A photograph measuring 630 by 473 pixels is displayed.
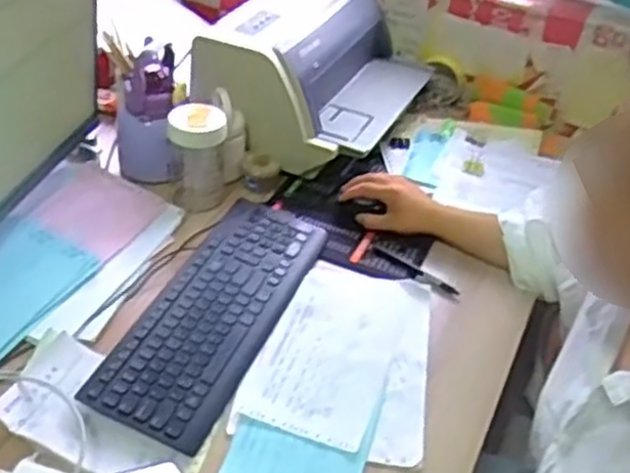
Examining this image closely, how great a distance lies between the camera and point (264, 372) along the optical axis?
3.020 ft

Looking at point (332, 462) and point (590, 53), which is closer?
point (332, 462)

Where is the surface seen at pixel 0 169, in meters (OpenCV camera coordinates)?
(-0.386, -0.082, 0.933)

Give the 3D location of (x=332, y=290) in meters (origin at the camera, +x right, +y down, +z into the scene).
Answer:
(0.021, 0.071, 1.020)

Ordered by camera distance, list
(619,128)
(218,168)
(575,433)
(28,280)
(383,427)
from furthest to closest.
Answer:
(218,168) → (28,280) → (383,427) → (575,433) → (619,128)

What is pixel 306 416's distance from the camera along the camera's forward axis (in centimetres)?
88.0

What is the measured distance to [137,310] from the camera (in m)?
0.941

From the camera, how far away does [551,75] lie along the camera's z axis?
133.6 centimetres

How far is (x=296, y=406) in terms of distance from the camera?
2.915ft

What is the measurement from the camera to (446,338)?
983mm

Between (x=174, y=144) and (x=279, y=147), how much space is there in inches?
6.32

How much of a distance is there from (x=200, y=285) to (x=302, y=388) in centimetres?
19.9

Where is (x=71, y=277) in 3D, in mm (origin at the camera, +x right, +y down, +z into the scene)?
(-331, 56, 1032)

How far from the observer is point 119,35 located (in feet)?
3.842

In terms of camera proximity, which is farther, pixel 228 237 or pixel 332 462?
pixel 228 237

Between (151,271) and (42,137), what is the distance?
0.225m

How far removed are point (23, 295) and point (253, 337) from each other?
0.306 m

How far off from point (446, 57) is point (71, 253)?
2.453ft

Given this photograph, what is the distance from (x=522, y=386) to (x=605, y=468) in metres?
0.563

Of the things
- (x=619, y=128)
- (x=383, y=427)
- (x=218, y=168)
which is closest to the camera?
(x=619, y=128)

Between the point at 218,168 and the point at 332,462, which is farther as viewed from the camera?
the point at 218,168

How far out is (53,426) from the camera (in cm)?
78.9

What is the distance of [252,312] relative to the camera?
97.8cm
